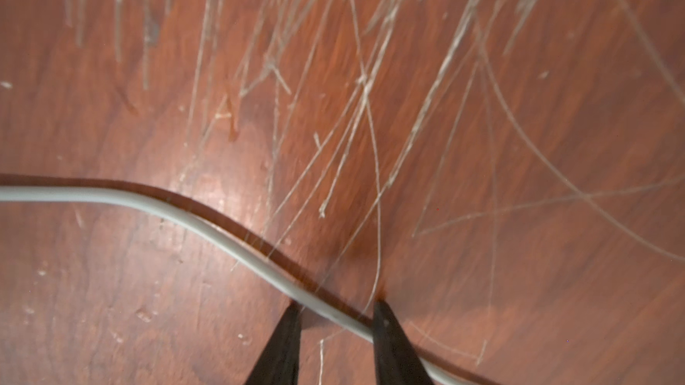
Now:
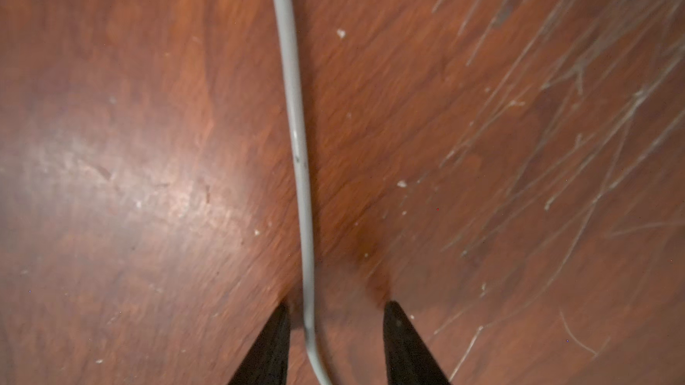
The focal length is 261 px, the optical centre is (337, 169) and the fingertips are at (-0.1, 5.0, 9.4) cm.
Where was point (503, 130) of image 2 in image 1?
[224, 145]
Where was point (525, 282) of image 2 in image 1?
[345, 293]
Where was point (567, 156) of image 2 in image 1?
[313, 159]
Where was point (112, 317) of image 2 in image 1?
out of view
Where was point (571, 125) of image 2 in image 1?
[299, 127]
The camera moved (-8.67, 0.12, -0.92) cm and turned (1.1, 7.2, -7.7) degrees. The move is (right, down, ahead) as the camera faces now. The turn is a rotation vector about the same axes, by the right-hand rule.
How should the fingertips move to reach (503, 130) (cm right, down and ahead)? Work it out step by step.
Match in image 1: (224, 145)
Lens distortion: small
With the camera's turn undone = (224, 145) rotated by (-1.1, -7.2, 7.7) degrees = (187, 130)
Shift in x = 187 − 503 = -316 px
Pixels from centre = 187 − 337 = -150 px
Depth = (focal length × move right − pixels from centre × move ahead) ÷ shift = (261 × (-8.67) − (-150) × (-0.92)) ÷ (-316) = (-2262.87 − 138) ÷ (-316) = -2400.87 ÷ (-316) = 7.6 cm
Right of the camera = (x − centre x) × depth ÷ focal length = (503 − 337) × 7.6 ÷ 261 = 4.8 cm
Down from the camera = (y − centre y) × depth ÷ focal length = (130 − 169) × 7.6 ÷ 261 = -1.1 cm
From the fingertips = (right, down, depth) − fingertips = (4.8, -1.1, 7.6) − (-0.1, 5.0, 9.4) = (4.9, -6.1, -1.8) cm
Between the fingers? no
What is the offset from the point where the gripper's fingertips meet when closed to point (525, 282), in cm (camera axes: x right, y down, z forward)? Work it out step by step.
Match in image 1: (345, 293)
Lens distortion: small
With the camera's turn undone = (345, 293) rotated by (-1.1, -7.2, 7.7) degrees = (295, 298)
Shift in x = 295 − 525 = -230 px
Pixels from centre = 295 − 337 = -42 px
Depth = (focal length × move right − pixels from centre × move ahead) ÷ shift = (261 × (-8.67) − (-42) × (-0.92)) ÷ (-230) = (-2262.87 − 38.64) ÷ (-230) = -2301.51 ÷ (-230) = 10.0 cm
Right of the camera ≈ 7.2 cm
Down from the camera ≈ 4.1 cm
From the fingertips = (right, down, depth) − fingertips = (7.2, 4.1, 10.0) − (-0.1, 5.0, 9.4) = (7.3, -0.9, 0.6) cm
Between the fingers? no
